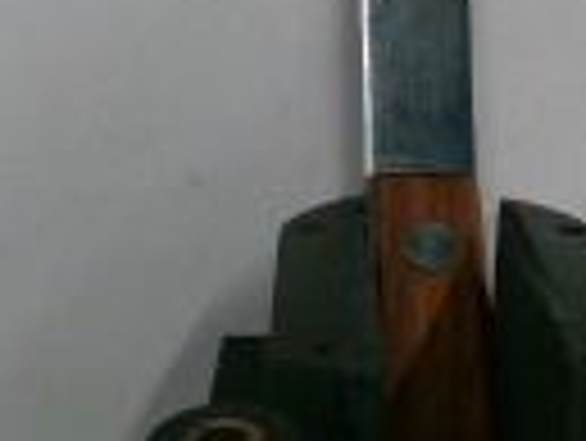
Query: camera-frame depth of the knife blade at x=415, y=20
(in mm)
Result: 113
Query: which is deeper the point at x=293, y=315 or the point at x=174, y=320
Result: point at x=174, y=320
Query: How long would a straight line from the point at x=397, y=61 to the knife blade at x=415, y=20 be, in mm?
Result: 7
